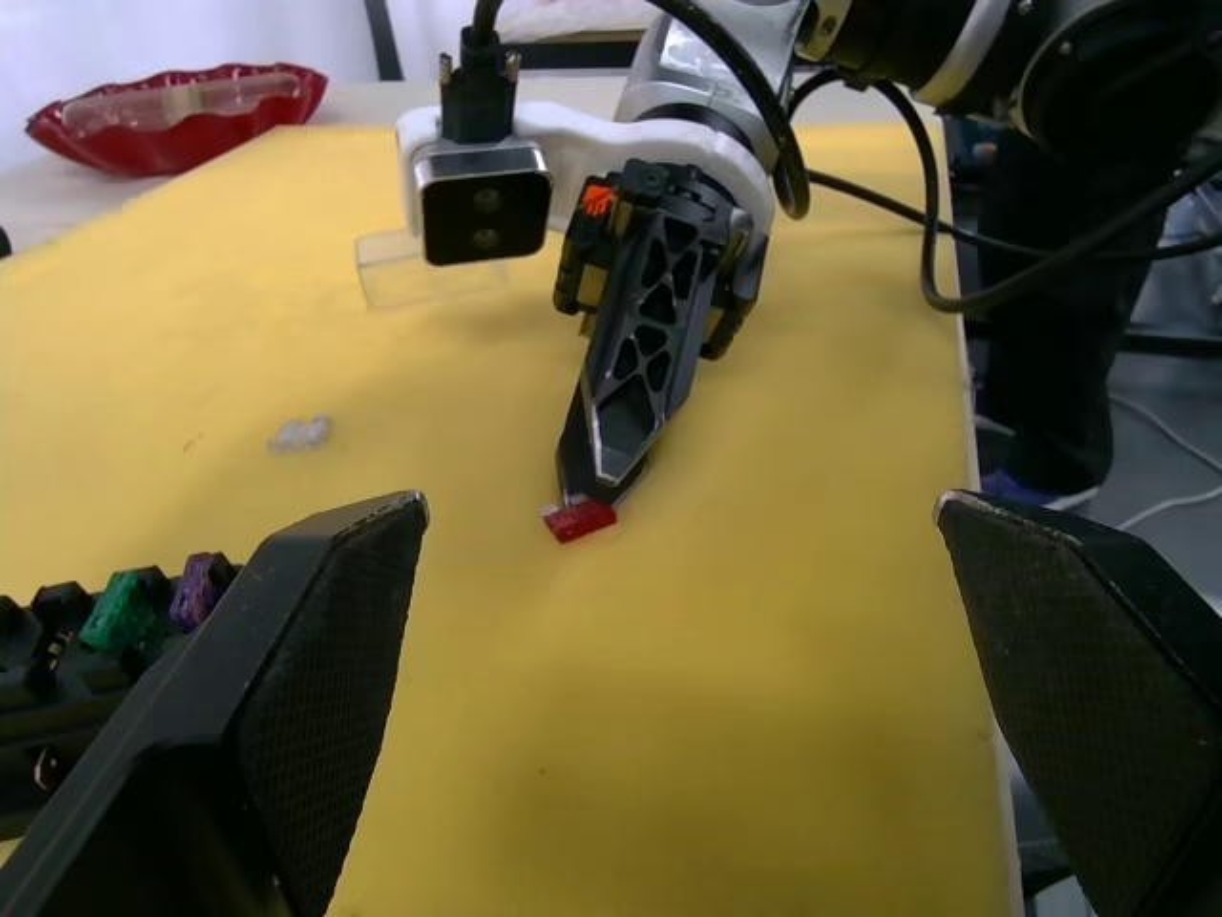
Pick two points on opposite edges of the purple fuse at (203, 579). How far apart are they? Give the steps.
Real size ≈ 1.6 cm
Endpoints: (174, 623), (221, 553)
Apparent size = √((221 - 174)² + (623 - 553)²) = 84 px
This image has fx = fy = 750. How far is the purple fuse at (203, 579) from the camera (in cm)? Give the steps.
Distance = focal length × real size / apparent size = 750 × 1.6 / 84 = 14.3 cm
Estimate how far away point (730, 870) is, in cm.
13.1
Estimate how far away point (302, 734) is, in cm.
6.4
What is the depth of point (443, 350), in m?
0.298
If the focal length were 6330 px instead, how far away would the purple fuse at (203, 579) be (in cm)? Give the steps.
Distance = focal length × real size / apparent size = 6330 × 1.6 / 84 = 120.6 cm
